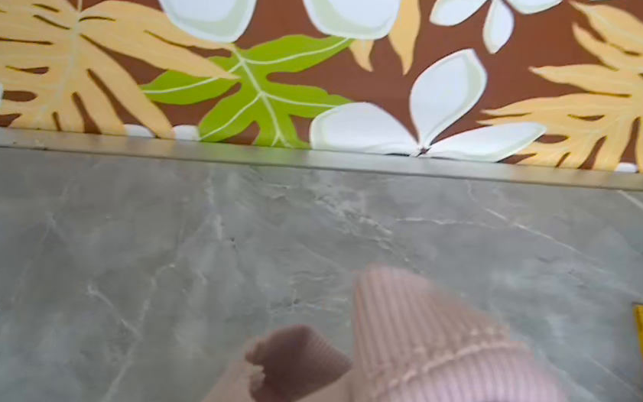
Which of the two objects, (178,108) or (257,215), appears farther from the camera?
(178,108)

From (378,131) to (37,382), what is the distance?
34.9 cm

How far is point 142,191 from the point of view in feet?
1.49

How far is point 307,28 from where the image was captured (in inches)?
16.80

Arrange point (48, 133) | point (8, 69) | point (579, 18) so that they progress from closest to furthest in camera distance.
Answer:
point (579, 18) < point (8, 69) < point (48, 133)

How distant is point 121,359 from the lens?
14.56 inches

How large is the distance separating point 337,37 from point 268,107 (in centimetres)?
9.5

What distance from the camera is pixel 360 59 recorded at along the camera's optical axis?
448mm

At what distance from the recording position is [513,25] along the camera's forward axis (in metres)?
0.42

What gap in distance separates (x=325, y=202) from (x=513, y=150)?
0.688ft

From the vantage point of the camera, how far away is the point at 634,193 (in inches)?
20.00

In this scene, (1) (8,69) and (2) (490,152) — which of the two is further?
(2) (490,152)

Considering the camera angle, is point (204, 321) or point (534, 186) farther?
point (534, 186)

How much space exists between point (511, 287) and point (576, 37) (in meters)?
0.20

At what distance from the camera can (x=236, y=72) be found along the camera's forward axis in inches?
18.14

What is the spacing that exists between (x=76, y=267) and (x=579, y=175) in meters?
0.48

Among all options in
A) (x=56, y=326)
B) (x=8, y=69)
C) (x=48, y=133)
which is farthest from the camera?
(x=48, y=133)

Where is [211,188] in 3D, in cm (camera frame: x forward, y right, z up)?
(46.4, -9.7, 0.9)

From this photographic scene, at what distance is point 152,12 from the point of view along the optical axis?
0.42 meters

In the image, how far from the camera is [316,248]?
0.44m

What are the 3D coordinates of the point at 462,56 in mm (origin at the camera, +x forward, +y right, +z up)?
(445, 120, 112)

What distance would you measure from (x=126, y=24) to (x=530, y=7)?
318 millimetres

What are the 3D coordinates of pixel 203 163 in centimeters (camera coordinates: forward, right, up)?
(47.8, -10.6, 3.0)
